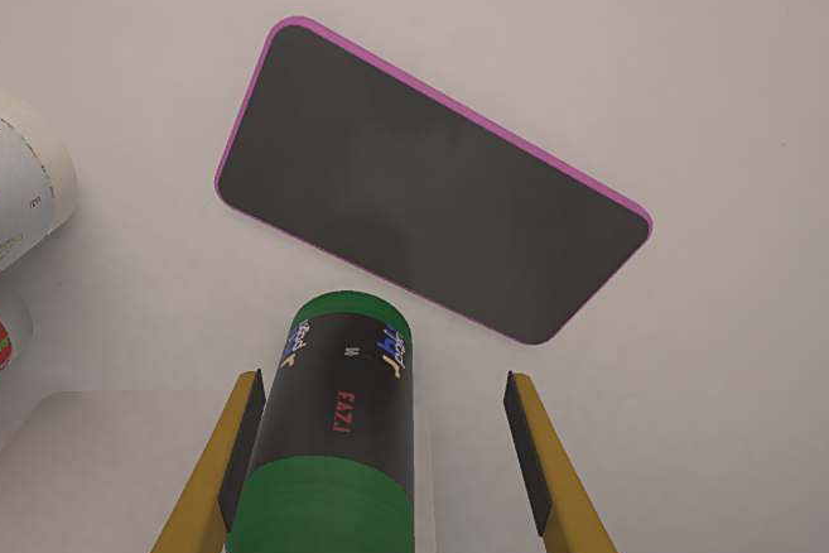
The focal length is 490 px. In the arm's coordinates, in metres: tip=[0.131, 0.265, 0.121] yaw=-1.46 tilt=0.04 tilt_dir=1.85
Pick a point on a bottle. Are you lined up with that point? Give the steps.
Bottle: at (333, 455)
Spot straight below the gripper: (393, 213)
Gap right in the image ~ -0.016 m
Gap up in the image ~ -0.043 m
Image right, in the arm's axes = (cos(yaw), sin(yaw)) = (cos(-1.46), sin(-1.46)) = (0.111, -0.994)
Image up, in the arm's axes = (-sin(yaw), cos(yaw)) = (0.994, 0.111)
Move = gap right * image right + gap up * image up = -0.016 * (0.111, -0.994) + (-0.043) * (0.994, 0.111) = (-0.045, 0.011) m
New position = tip + move = (0.131, 0.265) + (-0.045, 0.011) = (0.086, 0.276) m
Length of the move = sqrt((-0.045)**2 + 0.011**2) = 0.046 m
Lined up (within 0.02 m)? 0.046 >= 0.02, so no
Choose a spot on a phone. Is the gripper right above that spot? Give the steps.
Phone: at (420, 187)
Spot straight below the gripper: (393, 213)
Gap right in the image ~ 0.009 m
Gap up in the image ~ 0.011 m
Image right, in the arm's axes = (cos(yaw), sin(yaw)) = (cos(-1.46), sin(-1.46)) = (0.111, -0.994)
Image up, in the arm's axes = (-sin(yaw), cos(yaw)) = (0.994, 0.111)
Move = gap right * image right + gap up * image up = 0.009 * (0.111, -0.994) + 0.011 * (0.994, 0.111) = (0.012, -0.008) m
New position = tip + move = (0.131, 0.265) + (0.012, -0.008) = (0.143, 0.257) m
Length of the move = sqrt(0.012**2 + (-0.008)**2) = 0.014 m
Lined up (within 0.02 m)? 0.014 < 0.02, so yes
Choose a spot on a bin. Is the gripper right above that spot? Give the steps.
Bin: at (102, 494)
Spot straight below the gripper: (393, 213)
Gap right in the image ~ -0.120 m
Gap up in the image ~ -0.110 m
Image right, in the arm's axes = (cos(yaw), sin(yaw)) = (cos(-1.46), sin(-1.46)) = (0.111, -0.994)
Image up, in the arm's axes = (-sin(yaw), cos(yaw)) = (0.994, 0.111)
Move = gap right * image right + gap up * image up = -0.120 * (0.111, -0.994) + (-0.110) * (0.994, 0.111) = (-0.123, 0.107) m
New position = tip + move = (0.131, 0.265) + (-0.123, 0.107) = (0.008, 0.372) m
Length of the move = sqrt((-0.123)**2 + 0.107**2) = 0.163 m
Lined up (within 0.02 m)? 0.163 >= 0.02, so no
